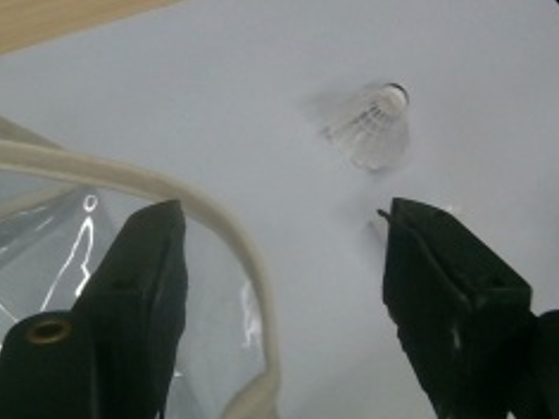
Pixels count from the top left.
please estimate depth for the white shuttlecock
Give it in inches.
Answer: 16.4 inches.
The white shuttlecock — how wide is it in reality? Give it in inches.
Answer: 2.7 inches.
